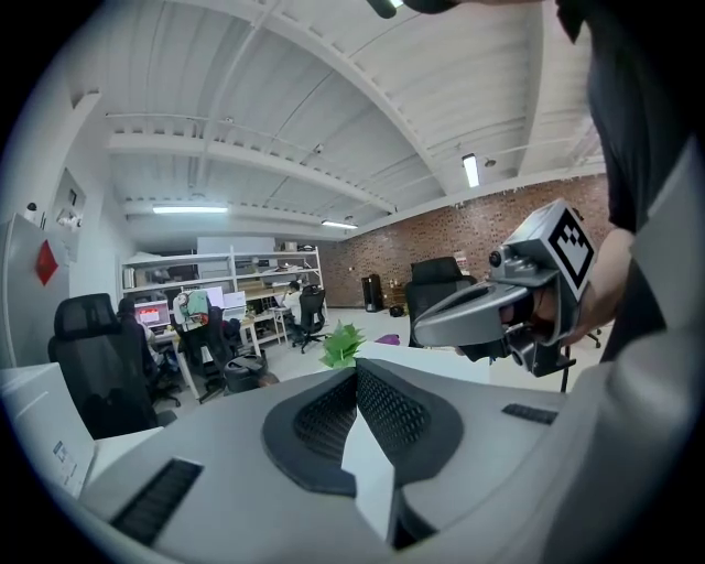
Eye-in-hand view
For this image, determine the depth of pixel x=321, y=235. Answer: It's 470.6cm away.
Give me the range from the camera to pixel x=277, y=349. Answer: The camera is 260.6cm from pixel x=277, y=349.
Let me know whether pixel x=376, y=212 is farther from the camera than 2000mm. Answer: Yes
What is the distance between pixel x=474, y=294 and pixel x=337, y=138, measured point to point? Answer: I'd say 245.6cm.
